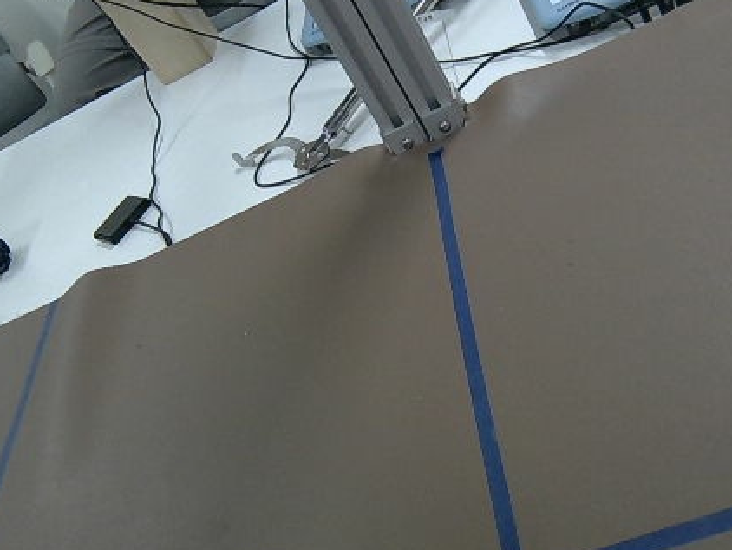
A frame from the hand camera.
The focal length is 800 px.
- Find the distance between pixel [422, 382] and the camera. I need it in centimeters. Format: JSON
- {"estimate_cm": 48.9}
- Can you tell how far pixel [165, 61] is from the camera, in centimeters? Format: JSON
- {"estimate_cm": 125.0}
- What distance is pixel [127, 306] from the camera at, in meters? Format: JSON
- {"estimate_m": 0.711}
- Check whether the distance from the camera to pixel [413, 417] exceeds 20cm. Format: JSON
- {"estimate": true}
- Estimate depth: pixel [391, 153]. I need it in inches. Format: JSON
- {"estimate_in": 26.1}
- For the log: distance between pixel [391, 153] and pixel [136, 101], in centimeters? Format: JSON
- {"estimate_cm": 76.4}
